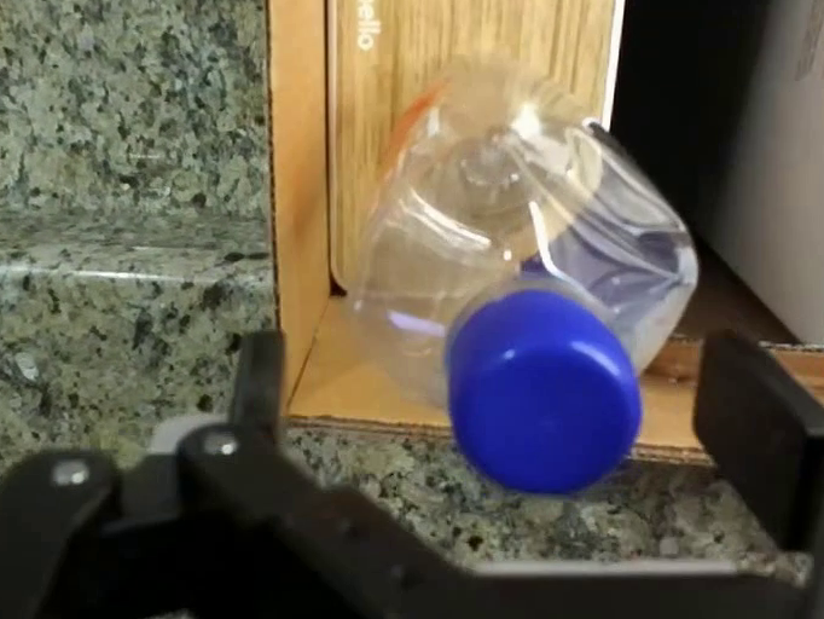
How wide is the blue cap seen at x=544, y=400 from the gripper's point of view? I need it in millimeters.
29 millimeters
